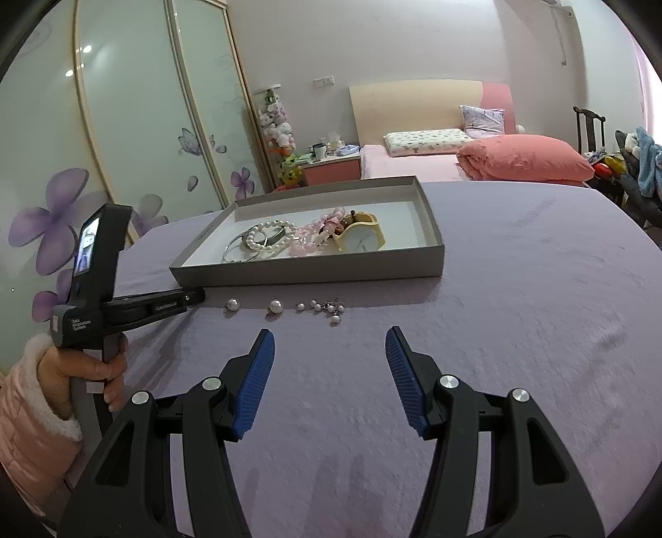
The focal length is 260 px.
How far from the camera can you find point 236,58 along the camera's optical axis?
62.38 inches

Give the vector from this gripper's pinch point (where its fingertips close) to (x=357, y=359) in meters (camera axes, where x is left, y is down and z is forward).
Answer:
(-0.019, 0.030, 0.050)

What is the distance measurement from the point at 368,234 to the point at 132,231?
1033mm

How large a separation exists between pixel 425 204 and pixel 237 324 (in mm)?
255

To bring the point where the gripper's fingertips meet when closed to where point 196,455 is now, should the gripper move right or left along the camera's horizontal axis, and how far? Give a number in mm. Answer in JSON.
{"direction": "left", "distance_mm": 35}

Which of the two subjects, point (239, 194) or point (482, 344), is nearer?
point (482, 344)

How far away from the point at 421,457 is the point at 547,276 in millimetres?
211

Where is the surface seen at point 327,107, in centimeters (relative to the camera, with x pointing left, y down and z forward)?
(2.7, -139.6, 189.6)

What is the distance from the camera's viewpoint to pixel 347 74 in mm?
1690

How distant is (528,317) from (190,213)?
1515 millimetres

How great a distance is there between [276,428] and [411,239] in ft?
0.782

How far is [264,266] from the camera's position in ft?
0.832

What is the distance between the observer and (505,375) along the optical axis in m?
0.135

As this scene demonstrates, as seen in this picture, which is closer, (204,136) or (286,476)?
(286,476)

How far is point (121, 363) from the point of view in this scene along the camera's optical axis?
6.01 inches

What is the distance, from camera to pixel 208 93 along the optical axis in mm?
1316

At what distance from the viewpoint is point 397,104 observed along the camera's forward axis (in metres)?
1.750

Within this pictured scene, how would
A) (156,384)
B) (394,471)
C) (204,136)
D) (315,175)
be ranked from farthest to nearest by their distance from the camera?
(315,175) > (204,136) > (156,384) > (394,471)

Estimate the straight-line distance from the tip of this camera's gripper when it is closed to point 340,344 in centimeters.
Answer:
6.8

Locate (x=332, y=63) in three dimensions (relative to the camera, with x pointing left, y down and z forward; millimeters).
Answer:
(-19, -1727, 1644)

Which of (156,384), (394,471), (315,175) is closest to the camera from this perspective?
(394,471)

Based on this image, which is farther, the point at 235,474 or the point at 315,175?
the point at 315,175

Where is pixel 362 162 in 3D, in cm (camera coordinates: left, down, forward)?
(-23.2, -77.5, 173.4)

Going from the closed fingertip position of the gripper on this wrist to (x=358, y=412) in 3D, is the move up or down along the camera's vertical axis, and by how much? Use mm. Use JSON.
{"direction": "down", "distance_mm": 56}

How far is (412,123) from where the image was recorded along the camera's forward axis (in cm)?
181.9

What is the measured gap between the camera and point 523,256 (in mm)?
220

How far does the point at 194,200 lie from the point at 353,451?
4.991 ft
